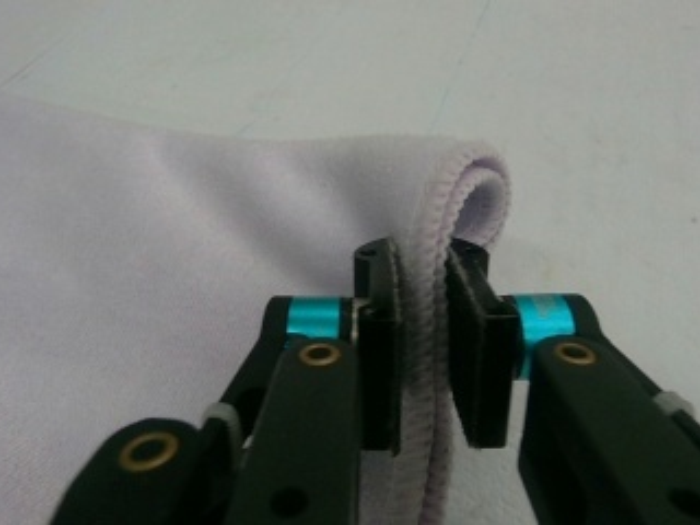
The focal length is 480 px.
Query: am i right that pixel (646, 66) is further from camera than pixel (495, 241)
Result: Yes.
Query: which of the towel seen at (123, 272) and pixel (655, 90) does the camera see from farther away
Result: Pixel (655, 90).
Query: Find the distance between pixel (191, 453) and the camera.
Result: 5.5 centimetres.
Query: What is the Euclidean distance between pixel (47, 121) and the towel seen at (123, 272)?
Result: 9.9 centimetres.
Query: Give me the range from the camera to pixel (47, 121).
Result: 21.0 centimetres.
